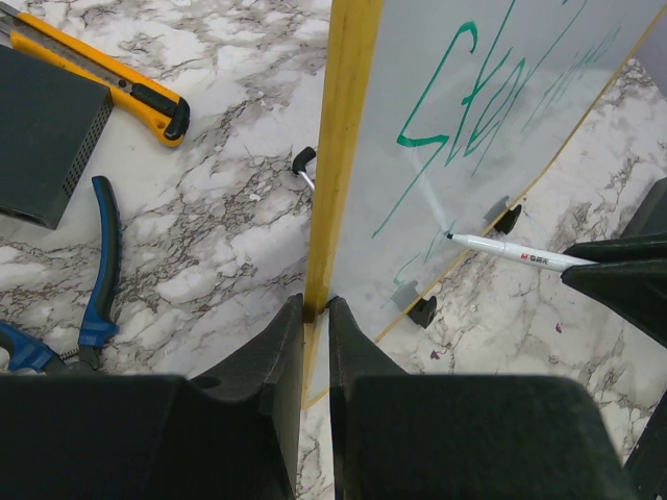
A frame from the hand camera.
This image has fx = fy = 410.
- left or right from the fingertips to the yellow utility knife: left
- gripper lateral delta to the black box at (54, 109): left by 173 mm
- remaining gripper advance to the yellow utility knife: 182 mm
- the marker left/right of gripper: right
- the whiteboard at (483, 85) side relative to gripper (left/right): right
